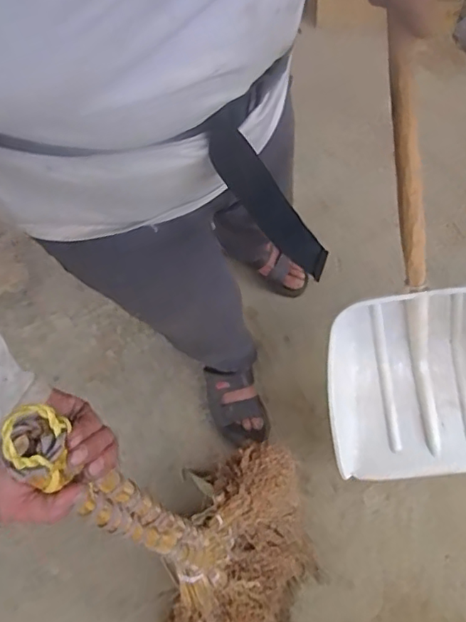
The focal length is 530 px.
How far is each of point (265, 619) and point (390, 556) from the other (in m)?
0.292

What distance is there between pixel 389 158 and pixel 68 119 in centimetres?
123.4

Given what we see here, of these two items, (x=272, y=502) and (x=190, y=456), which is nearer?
(x=272, y=502)

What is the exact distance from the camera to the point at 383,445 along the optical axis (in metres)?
1.049

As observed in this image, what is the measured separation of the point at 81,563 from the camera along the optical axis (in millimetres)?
1197

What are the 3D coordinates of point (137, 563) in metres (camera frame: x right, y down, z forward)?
(-0.179, 0.483, 1.169)

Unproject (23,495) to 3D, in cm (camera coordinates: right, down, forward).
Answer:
(-15.9, 13.8, 46.3)

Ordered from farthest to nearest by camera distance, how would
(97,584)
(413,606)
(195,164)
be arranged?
(97,584) → (413,606) → (195,164)

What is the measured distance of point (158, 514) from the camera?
2.065ft

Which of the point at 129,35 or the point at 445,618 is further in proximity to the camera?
the point at 445,618

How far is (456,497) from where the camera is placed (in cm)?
109.4

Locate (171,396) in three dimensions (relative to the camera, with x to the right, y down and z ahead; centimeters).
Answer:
(-13.2, 18.2, 126.2)

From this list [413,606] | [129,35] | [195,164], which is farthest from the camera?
[413,606]

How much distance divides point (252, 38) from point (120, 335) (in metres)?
1.084

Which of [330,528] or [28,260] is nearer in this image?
[330,528]

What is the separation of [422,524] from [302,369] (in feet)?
1.263

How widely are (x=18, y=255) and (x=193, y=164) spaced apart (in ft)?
3.565

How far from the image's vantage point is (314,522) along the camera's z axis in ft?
3.719

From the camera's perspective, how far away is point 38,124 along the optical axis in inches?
10.72

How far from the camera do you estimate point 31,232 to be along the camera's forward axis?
491 mm

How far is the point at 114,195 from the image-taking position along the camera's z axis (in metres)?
0.396

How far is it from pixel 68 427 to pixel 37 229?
0.557ft

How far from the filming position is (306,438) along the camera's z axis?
1183mm
